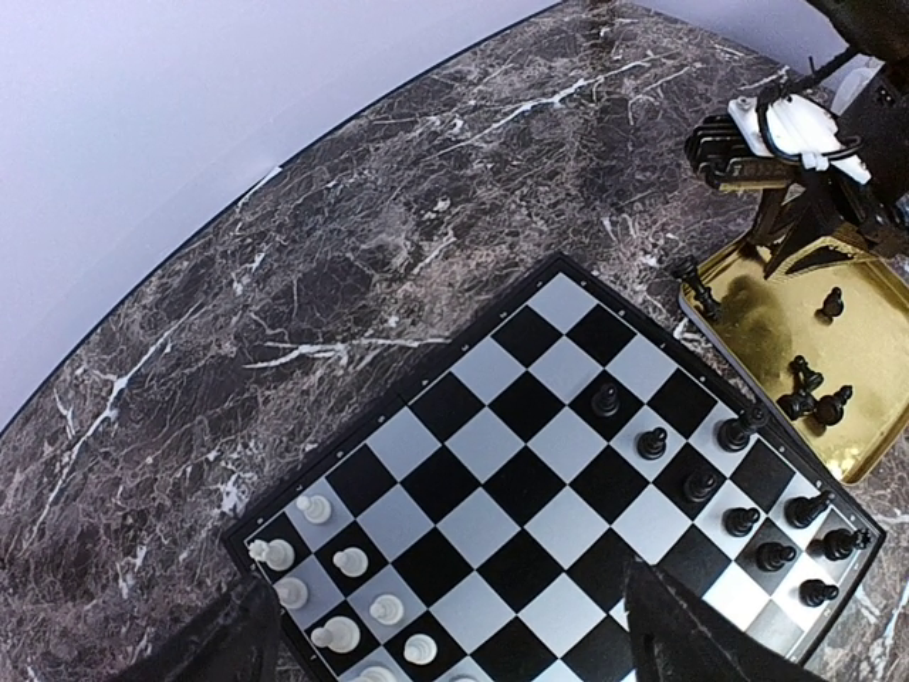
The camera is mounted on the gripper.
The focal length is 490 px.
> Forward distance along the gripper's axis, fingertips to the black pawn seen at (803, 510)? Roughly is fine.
approx. 8 cm
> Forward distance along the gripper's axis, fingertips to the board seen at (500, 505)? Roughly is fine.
approx. 12 cm
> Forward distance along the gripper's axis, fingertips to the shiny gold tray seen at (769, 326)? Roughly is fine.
approx. 19 cm
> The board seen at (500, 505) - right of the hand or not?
yes
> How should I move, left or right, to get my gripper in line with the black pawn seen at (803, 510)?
right
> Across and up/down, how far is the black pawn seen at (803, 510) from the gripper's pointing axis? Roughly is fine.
right: 18 cm, down: 7 cm
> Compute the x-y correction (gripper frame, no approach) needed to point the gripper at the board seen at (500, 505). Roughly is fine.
right: 3 cm, down: 9 cm
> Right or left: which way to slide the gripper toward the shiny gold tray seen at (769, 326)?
right
